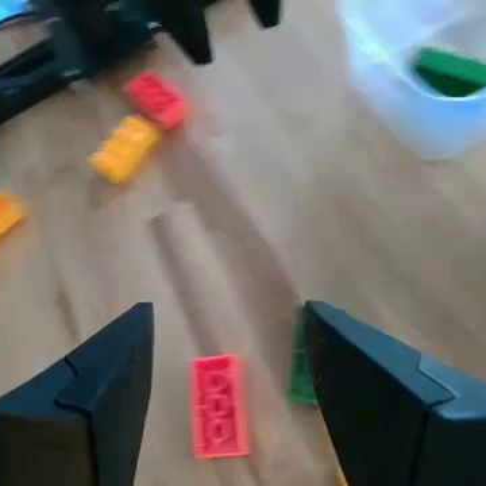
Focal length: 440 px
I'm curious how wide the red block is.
Roughly 1.4 inches
